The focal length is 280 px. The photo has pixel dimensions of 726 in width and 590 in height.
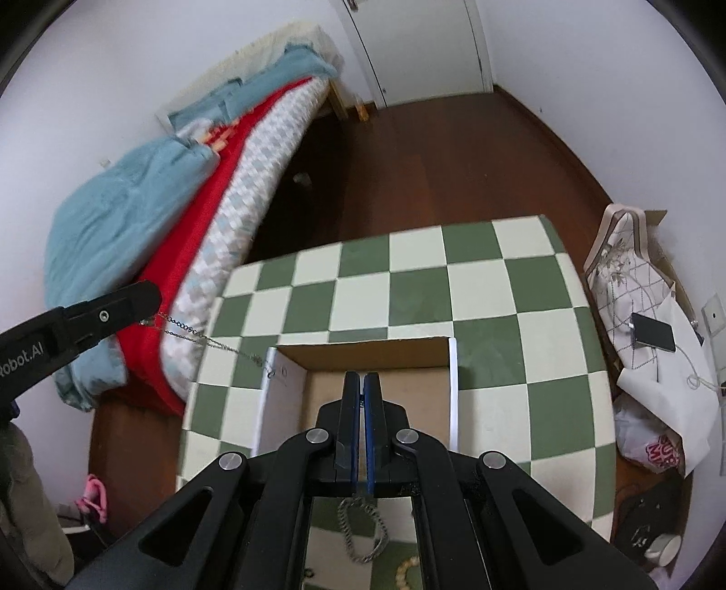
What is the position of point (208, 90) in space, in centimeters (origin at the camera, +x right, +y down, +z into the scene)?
(-116.5, -166.3, 140.1)

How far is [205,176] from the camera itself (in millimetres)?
686

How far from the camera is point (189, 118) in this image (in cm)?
151.3

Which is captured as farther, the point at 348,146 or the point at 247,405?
the point at 348,146

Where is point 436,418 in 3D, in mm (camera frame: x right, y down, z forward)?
(74, 108, 253)

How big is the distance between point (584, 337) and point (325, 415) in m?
0.292

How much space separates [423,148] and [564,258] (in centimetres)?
123.0

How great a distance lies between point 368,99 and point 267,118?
3.772ft

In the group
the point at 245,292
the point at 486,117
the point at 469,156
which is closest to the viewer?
the point at 245,292

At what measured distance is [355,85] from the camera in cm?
155.5

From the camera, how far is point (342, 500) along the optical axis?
0.236 m

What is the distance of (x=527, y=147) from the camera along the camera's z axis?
104.3 centimetres

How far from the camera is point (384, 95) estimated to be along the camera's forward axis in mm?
1622

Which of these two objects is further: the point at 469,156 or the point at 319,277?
the point at 469,156

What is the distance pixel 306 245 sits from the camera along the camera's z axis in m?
1.125

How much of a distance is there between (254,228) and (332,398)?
500 mm

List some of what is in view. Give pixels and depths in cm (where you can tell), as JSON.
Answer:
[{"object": "box", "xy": [377, 358], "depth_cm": 27.3}, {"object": "necklace chain", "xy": [199, 336]}, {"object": "white door", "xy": [417, 40]}, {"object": "bead bracelet", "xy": [405, 567]}, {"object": "phone", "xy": [653, 331]}]

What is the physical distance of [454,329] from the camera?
29.5 centimetres
